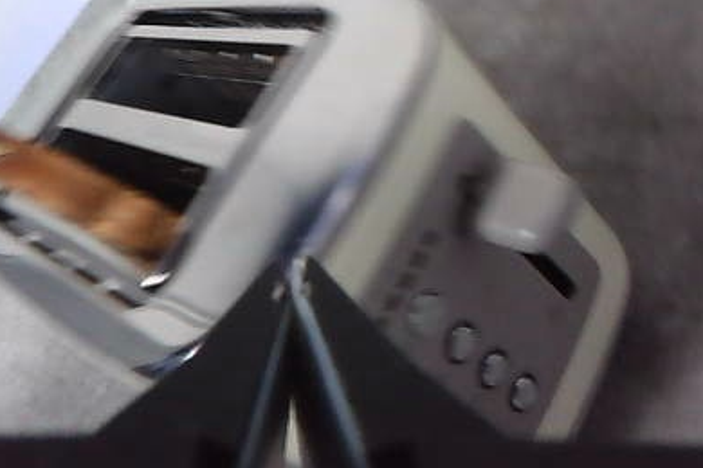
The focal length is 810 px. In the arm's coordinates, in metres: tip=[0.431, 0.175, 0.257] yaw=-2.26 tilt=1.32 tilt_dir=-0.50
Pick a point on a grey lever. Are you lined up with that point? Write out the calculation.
Grey lever: at (523, 207)
Going straight down, the gripper lands: below the image
Gap right in the image ~ 0.016 m
Gap up in the image ~ 0.091 m
Image right, in the arm's axes = (cos(yaw), sin(yaw)) = (cos(-2.26), sin(-2.26)) = (-0.636, -0.772)
Image up, in the arm's axes = (-sin(yaw), cos(yaw)) = (0.772, -0.636)
Move = gap right * image right + gap up * image up = 0.016 * (-0.636, -0.772) + 0.091 * (0.772, -0.636) = (0.060, -0.070) m
Goal = tip + move = (0.431, 0.175) + (0.060, -0.070) = (0.491, 0.105) m
Distance to move = sqrt(0.060**2 + (-0.070)**2) = 0.092 m
Lined up (within 0.02 m)? 0.092 >= 0.02, so no
